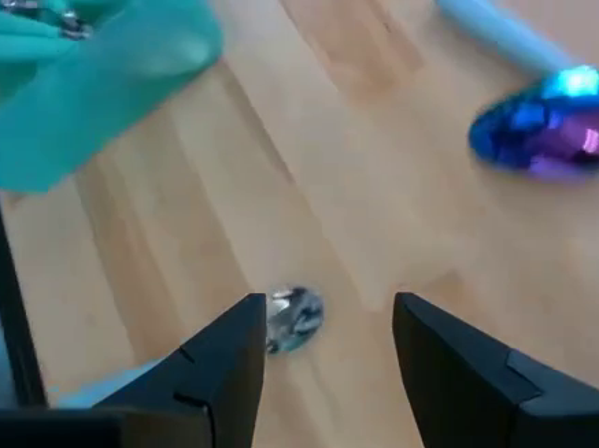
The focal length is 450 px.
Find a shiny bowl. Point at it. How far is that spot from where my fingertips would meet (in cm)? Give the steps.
Where the fingertips would meet: pixel (343, 322), depth ≈ 10.9 cm
Shiny bowl: pixel (294, 322), depth ≈ 19.7 cm
Ahead = object depth - fingertip depth = 19.7 - 10.9 = 8.8 cm
Right of the fingertips ≈ -1.3 cm
Down from the fingertips ≈ 1.5 cm
Total distance = sqrt(ahead^2 + right^2 + down^2) = sqrt(8.8^2 + (-1.3)^2 + 1.5^2) = 9.0 cm
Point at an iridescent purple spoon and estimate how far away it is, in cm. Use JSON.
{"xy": [564, 130], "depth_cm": 17.3}
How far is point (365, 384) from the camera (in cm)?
19.1
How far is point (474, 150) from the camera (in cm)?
19.6
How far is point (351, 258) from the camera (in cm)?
20.6
